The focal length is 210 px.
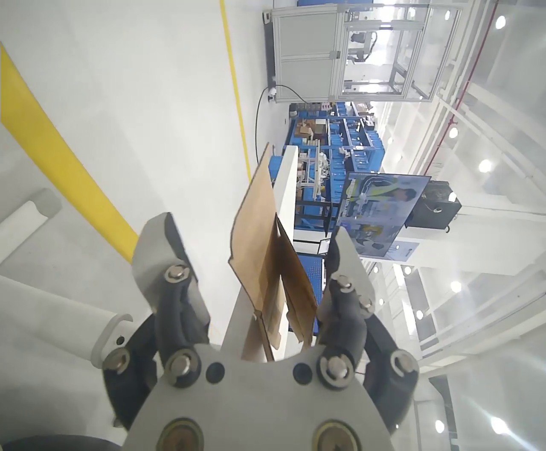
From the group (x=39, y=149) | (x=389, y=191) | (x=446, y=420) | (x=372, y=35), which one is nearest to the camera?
(x=39, y=149)

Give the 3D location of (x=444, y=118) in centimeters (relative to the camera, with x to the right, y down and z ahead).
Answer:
(421.0, -253.7, 438.1)

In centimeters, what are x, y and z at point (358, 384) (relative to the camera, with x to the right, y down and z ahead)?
(2.8, 4.4, 5.5)

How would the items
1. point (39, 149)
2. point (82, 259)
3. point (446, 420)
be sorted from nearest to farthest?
point (39, 149), point (82, 259), point (446, 420)

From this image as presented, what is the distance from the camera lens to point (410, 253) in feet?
11.494

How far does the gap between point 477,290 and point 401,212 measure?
3149 millimetres

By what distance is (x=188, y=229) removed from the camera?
45.99 inches

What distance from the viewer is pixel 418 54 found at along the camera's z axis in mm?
2257

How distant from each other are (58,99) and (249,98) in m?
1.810

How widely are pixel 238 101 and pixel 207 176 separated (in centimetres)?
85.3

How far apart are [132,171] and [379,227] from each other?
8.764 ft

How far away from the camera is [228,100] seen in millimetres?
1500

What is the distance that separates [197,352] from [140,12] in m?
1.117

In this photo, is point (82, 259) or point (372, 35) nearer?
point (82, 259)

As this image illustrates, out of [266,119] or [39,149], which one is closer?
[39,149]

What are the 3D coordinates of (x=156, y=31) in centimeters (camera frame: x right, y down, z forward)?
(-42.1, -79.6, 76.0)

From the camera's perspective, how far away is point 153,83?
0.797 meters

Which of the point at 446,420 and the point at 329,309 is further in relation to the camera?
the point at 446,420

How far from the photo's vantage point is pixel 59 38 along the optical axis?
44.9cm

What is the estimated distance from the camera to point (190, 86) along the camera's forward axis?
103.6cm

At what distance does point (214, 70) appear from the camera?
1.262 meters

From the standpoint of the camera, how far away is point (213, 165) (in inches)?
54.70

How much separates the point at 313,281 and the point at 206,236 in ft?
10.078
